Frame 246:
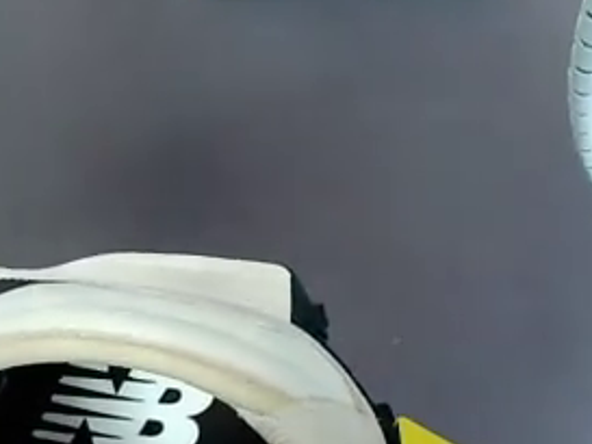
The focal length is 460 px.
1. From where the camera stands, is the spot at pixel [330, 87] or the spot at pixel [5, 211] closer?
The spot at pixel [5, 211] is closer to the camera.
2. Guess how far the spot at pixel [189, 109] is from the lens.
The camera is 409 mm from the spot at pixel [189, 109].
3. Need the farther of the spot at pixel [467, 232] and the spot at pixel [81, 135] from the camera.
The spot at pixel [467, 232] is further.
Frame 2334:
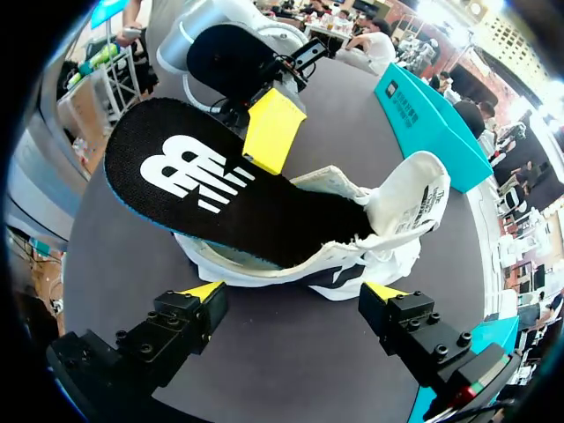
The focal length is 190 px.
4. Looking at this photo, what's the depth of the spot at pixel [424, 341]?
The spot at pixel [424, 341] sits about 40 mm away.
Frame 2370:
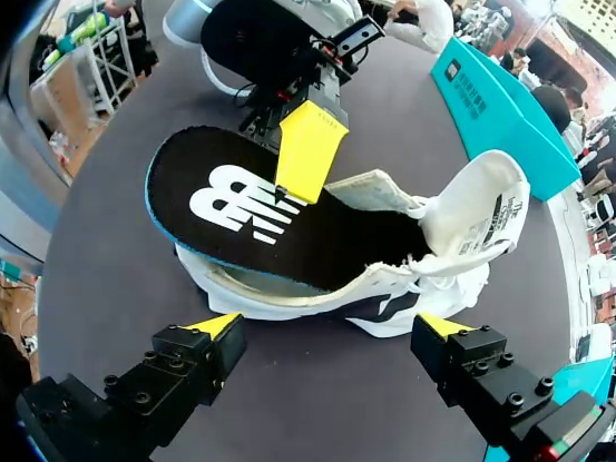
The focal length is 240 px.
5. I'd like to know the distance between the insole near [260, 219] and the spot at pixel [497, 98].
That's roughly 428 mm.
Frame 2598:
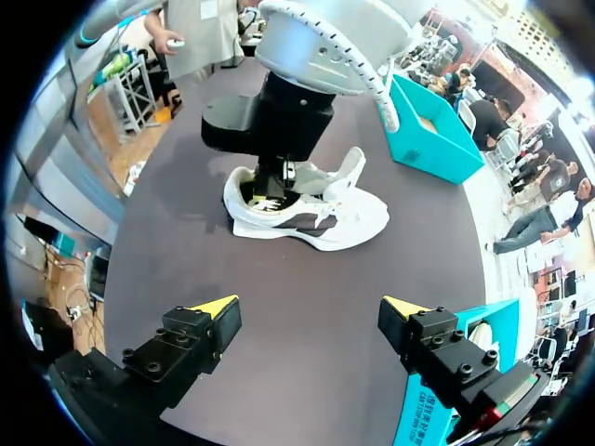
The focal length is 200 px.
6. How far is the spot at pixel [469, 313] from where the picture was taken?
About 309 mm.
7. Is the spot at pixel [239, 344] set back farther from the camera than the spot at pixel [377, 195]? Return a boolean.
False
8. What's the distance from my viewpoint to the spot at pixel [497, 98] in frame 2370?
Roughly 250 mm.
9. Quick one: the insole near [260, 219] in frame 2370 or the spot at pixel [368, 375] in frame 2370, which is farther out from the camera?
The spot at pixel [368, 375] in frame 2370, by depth.
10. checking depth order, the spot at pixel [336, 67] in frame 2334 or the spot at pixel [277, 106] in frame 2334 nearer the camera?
Should be the spot at pixel [277, 106] in frame 2334.
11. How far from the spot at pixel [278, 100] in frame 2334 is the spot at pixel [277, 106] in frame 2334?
Approximately 4 mm.
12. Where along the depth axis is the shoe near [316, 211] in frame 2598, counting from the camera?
Depth: 276 mm.
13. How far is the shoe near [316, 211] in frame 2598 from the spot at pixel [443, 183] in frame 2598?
roughly 491 mm
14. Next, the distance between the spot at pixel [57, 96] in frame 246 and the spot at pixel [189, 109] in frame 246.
It's about 134 mm.
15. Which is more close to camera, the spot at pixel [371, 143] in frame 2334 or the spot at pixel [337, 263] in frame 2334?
Looks like the spot at pixel [337, 263] in frame 2334.
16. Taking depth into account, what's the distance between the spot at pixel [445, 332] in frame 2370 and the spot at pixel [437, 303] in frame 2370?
~110 mm
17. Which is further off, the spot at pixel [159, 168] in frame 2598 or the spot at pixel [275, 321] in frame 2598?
The spot at pixel [159, 168] in frame 2598 is farther.
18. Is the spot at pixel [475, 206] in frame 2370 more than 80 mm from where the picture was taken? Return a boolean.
True
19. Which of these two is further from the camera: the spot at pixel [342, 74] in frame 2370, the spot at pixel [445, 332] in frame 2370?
Probably the spot at pixel [342, 74] in frame 2370.
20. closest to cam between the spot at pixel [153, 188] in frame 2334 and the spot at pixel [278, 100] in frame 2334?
Closer: the spot at pixel [153, 188] in frame 2334
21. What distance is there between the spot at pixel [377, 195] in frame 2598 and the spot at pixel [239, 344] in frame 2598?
About 408 mm, straight-line.
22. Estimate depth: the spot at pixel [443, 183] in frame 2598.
509 mm, roughly.
